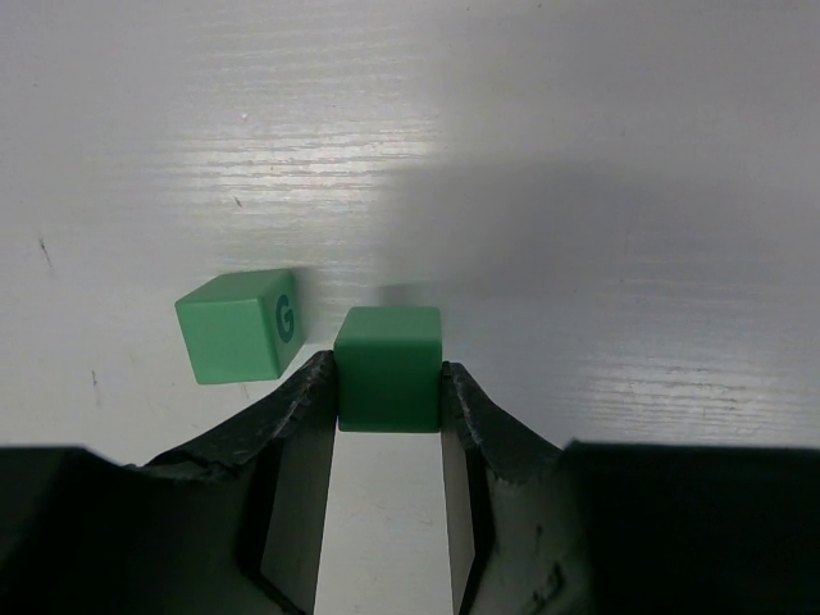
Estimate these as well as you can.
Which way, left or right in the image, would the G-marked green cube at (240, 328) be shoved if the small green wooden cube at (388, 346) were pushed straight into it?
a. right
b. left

b.

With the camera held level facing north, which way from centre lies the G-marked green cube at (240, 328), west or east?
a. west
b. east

a.

